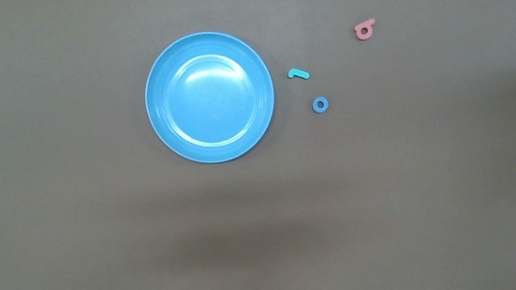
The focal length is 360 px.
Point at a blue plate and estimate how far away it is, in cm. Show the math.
Pixel: (210, 88)
Edge pixels: (210, 32), (210, 162)
Size in the image = 162 - 32 = 130 px
Real size ≈ 19.8 cm
Depth = focal length * real size / size in the image = 360 * 19.8 / 130 = 54.8 cm
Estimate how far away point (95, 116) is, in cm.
58.1
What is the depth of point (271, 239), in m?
0.625
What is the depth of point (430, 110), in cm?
59.0
